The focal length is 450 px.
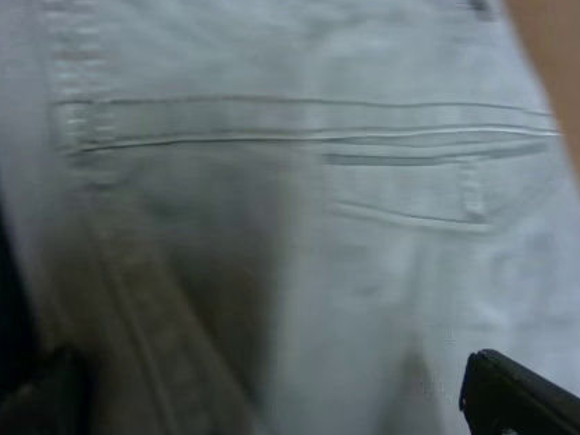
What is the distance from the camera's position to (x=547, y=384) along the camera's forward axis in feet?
0.25

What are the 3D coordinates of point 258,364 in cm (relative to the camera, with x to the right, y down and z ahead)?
(-0.8, 3.5, 10.8)

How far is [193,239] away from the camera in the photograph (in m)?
0.11

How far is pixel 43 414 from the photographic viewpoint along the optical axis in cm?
7.8

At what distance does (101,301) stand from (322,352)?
0.183 ft

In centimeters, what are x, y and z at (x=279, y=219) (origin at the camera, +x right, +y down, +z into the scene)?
(-0.3, 0.1, 11.9)

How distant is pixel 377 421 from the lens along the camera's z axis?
0.396 feet

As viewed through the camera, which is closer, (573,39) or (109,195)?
(109,195)

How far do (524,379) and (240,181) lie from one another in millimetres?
74

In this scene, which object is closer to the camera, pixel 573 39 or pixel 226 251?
pixel 226 251

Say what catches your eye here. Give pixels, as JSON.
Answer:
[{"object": "pale grey garment", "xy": [391, 237]}]

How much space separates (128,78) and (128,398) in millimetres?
73

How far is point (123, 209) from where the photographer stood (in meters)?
0.10

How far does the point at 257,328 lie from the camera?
0.361 feet

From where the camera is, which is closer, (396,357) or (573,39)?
(396,357)

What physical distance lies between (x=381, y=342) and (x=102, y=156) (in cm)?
8.7

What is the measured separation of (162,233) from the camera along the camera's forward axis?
0.10 m

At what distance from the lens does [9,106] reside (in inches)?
3.71
